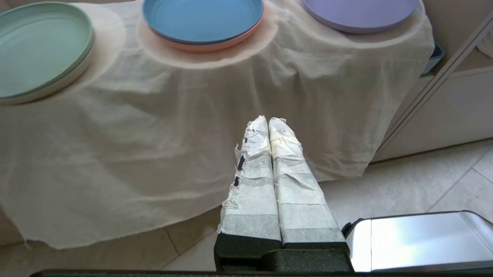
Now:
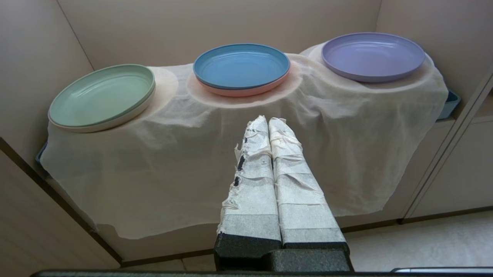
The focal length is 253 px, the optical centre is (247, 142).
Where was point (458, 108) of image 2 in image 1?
[440, 64]
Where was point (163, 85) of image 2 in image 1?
[105, 33]
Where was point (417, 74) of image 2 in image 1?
[406, 24]
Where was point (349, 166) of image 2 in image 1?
[323, 125]
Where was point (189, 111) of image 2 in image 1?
[143, 72]
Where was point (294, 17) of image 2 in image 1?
out of view
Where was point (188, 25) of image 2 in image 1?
out of view
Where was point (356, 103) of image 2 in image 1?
[337, 60]
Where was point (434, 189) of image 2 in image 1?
[399, 137]
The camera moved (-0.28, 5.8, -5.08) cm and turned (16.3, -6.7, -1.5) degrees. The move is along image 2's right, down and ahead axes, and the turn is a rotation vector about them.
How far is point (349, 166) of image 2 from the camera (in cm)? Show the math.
Match in image 1: (323, 125)
Lens distortion: small
Corrected for the turn = (323, 125) rotated by (-16.3, 6.7, 1.5) degrees = (358, 201)
Disparity in y = 201 − 166 = 35 px
Pixels from centre = 201 − 142 = 59 px
Depth = (focal length × move down − pixels from centre × move ahead) / disparity = (253 × 5.8 − 59 × (-5.08)) / 35 = (1467.4 − (-299.72)) / 35 = 1767.12 / 35 = 50.5 cm
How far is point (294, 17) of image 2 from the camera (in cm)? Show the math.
Match in image 1: out of view, so can't triangulate
Depth by eye ≈ 66.1 cm
